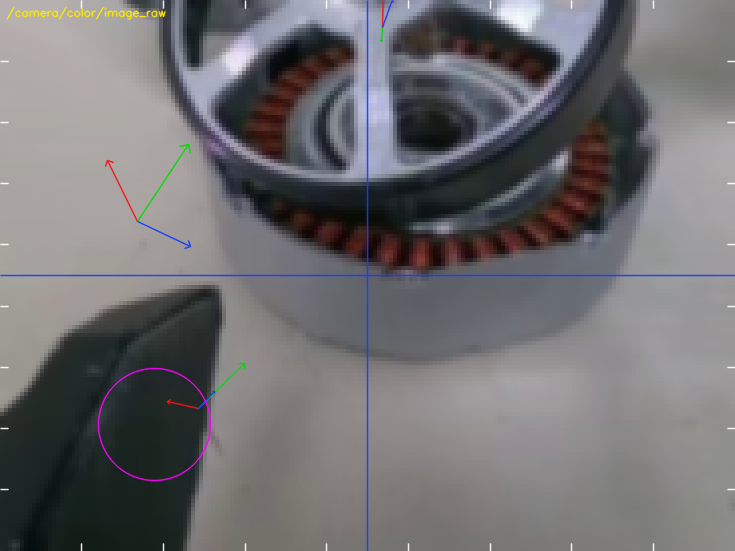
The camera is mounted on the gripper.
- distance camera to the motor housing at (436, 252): 137mm
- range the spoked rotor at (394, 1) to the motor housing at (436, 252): 40mm
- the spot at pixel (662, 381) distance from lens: 151mm
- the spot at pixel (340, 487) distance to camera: 139mm
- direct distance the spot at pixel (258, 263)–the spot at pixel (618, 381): 65mm
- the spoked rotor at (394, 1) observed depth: 133mm
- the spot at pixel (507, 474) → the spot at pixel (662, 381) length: 33mm
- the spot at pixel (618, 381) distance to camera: 150mm
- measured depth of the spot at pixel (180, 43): 144mm
